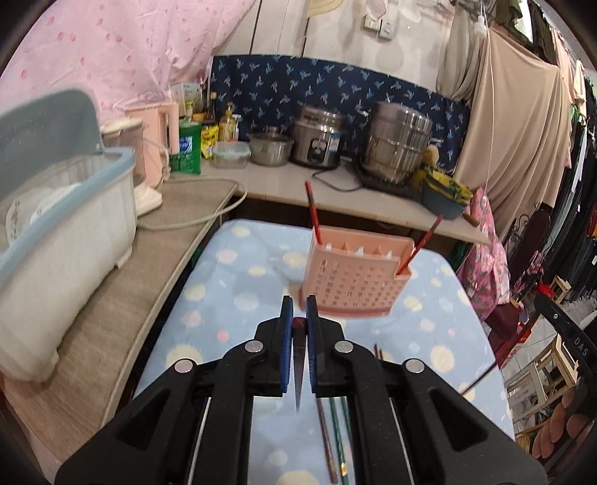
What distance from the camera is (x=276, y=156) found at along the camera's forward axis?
88.0cm

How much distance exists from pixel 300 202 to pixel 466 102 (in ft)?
3.942

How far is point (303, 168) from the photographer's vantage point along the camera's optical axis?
947 millimetres

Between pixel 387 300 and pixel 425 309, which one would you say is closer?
pixel 387 300

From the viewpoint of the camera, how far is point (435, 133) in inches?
39.15

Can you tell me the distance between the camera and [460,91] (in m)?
0.840

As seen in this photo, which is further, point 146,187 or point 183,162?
point 183,162

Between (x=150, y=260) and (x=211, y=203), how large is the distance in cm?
23.6

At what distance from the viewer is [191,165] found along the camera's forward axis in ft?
2.218

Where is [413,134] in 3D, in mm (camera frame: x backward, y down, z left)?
(-734, -413, -439)

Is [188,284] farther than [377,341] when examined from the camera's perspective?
Yes

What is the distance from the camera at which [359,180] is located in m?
0.959

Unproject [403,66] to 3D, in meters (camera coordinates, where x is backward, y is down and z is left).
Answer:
(-0.914, -0.993, -0.590)

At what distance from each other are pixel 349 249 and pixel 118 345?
39.3 centimetres

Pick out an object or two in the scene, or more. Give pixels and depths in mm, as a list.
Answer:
- pink perforated plastic utensil basket (354, 284): 359 mm
- dotted blue cloth (238, 284): 430 mm

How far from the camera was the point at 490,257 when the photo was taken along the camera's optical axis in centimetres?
82.8

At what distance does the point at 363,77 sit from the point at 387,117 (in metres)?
0.379

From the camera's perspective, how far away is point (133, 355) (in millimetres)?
214
